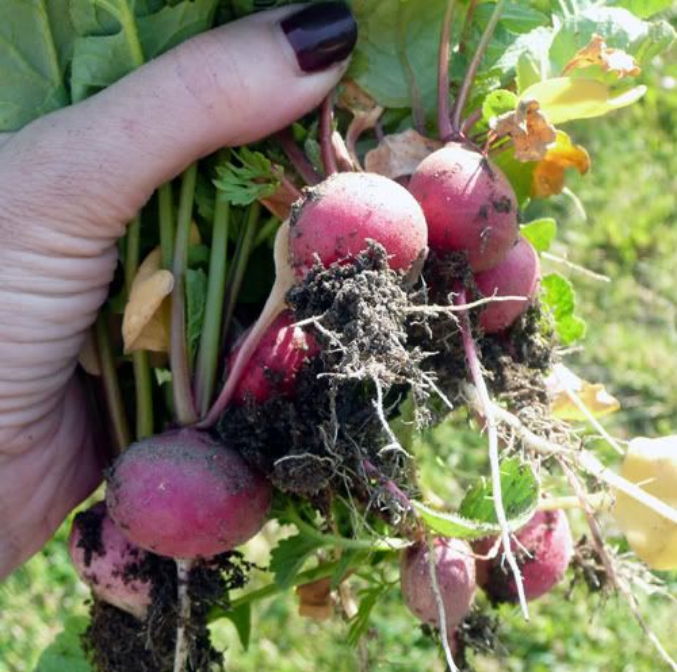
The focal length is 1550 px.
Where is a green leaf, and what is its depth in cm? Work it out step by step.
Location: (484, 505)
Edge pixels: (431, 529), (538, 483)
Span in pixels = √((538 - 431)² + (529 - 483)²) = 116 px
Physical span ≈ 2.4 cm
Distance = focal length · physical span / span in pixels = 1550 · 2.4 / 116 = 32.1 cm
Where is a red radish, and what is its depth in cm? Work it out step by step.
Location: (186, 495)
Edge pixels: (108, 484), (268, 507)
Span in pixels = √((268 - 108)² + (507 - 484)²) = 162 px
Physical span ≈ 3.4 cm
Distance = focal length · physical span / span in pixels = 1550 · 3.4 / 162 = 32.5 cm
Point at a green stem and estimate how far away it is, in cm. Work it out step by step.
Location: (180, 304)
Edge pixels: (180, 423), (194, 164)
Span in pixels = √((194 - 180)² + (423 - 164)²) = 259 px
Physical span ≈ 5.8 cm
Distance = focal length · physical span / span in pixels = 1550 · 5.8 / 259 = 34.7 cm
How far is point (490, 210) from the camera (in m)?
0.320
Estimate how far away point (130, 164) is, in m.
0.335
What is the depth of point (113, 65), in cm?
34.2
